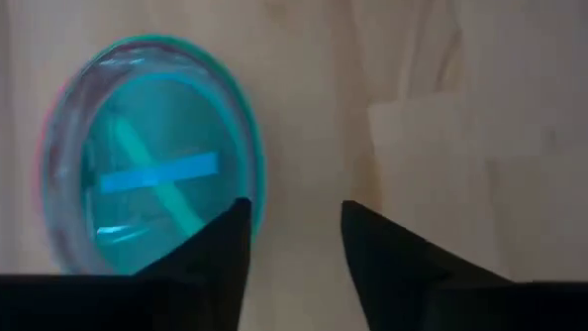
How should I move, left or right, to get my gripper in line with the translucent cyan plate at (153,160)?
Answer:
Left
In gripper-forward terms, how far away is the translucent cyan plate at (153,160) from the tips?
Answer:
7.4 cm
